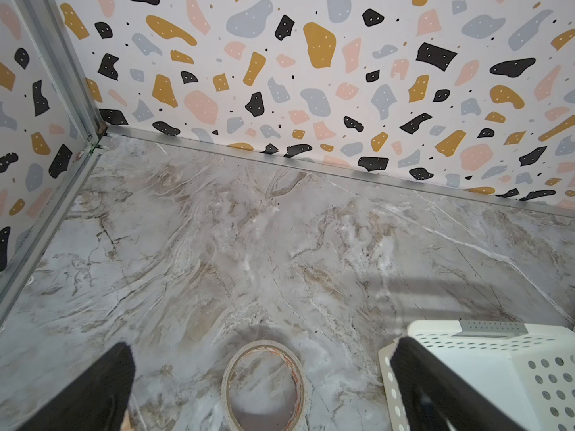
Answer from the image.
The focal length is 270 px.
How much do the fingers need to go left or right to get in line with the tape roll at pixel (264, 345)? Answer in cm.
right by 0.4

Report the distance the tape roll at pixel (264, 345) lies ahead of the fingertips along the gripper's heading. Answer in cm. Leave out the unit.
14.3

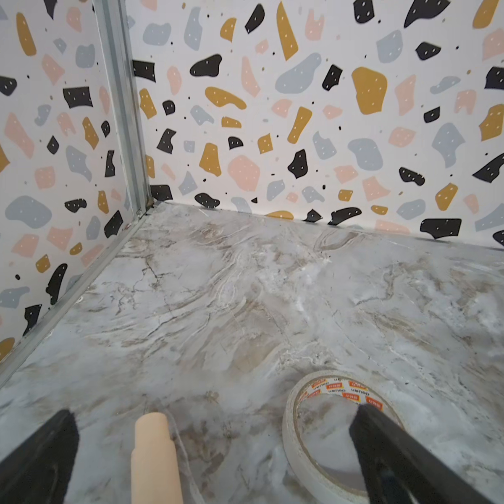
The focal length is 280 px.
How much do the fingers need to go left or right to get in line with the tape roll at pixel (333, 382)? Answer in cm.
right by 10.5

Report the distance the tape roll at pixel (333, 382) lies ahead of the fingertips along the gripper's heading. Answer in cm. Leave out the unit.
11.3

